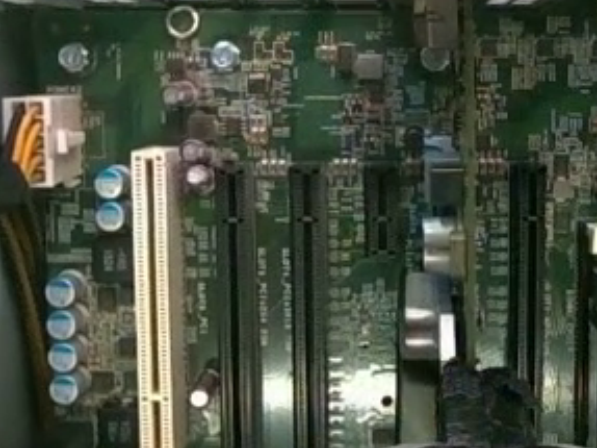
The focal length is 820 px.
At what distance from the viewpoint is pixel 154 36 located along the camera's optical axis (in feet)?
0.761

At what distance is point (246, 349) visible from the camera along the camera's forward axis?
0.243m

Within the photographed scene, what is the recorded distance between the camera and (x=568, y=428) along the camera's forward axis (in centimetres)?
23.4

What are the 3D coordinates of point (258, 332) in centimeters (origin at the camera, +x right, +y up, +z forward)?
(-1.0, -3.0, 24.2)

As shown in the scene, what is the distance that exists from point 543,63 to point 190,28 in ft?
0.324

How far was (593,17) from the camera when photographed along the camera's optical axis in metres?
0.215

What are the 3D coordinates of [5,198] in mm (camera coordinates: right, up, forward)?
(-64, 6, 195)

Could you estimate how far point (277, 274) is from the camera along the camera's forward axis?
23.9cm

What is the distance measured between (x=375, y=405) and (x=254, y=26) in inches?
4.45

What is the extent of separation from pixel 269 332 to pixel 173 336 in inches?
1.03

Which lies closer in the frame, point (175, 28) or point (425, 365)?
point (425, 365)

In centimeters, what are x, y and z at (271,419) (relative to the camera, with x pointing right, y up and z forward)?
(-0.7, -5.6, 24.6)

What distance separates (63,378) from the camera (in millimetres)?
243

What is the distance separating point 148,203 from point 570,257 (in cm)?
11.7

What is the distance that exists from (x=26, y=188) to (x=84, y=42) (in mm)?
52

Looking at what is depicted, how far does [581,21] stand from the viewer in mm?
216

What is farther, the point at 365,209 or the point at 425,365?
the point at 365,209

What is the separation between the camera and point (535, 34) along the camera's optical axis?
0.218m

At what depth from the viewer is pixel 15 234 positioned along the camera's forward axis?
0.237m

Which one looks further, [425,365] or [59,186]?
[59,186]

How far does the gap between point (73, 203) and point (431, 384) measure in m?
0.121
